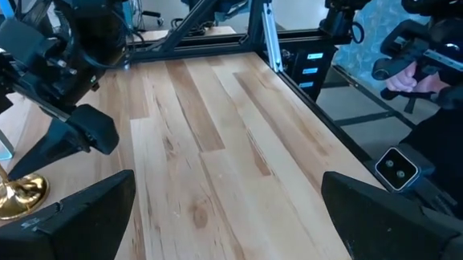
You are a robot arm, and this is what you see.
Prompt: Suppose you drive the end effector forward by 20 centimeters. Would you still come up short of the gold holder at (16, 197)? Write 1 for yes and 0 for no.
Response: 0

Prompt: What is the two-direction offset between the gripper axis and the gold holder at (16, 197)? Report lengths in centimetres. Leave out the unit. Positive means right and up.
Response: -23.7, -10.8

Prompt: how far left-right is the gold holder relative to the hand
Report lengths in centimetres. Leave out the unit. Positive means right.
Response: -23.7

